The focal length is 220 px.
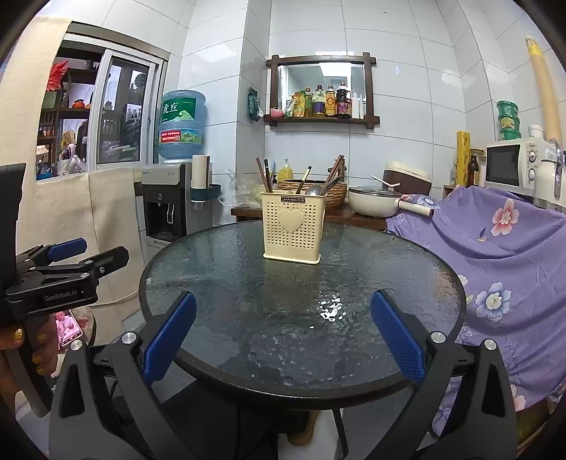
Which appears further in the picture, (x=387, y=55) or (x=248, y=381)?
(x=387, y=55)

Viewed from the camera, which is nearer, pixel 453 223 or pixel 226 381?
pixel 226 381

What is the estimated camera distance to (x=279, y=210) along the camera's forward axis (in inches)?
18.74

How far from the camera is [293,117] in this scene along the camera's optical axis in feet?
4.225

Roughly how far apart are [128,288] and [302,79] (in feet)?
5.821

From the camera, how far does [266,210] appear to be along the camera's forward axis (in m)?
0.486

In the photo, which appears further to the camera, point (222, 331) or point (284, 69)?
point (284, 69)

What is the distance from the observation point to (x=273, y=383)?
188 mm

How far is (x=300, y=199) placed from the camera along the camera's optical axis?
0.457 meters

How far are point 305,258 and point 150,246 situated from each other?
40.68 inches

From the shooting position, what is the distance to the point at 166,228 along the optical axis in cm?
109.7

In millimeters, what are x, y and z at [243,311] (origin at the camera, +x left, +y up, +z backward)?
(61, -128, -313)

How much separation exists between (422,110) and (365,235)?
44.02 inches

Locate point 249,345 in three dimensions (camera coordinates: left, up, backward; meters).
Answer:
(0.042, -0.148, -0.246)

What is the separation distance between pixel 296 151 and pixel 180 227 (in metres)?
0.904

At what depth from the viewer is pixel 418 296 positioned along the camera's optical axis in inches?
13.34

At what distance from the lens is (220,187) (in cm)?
115.4
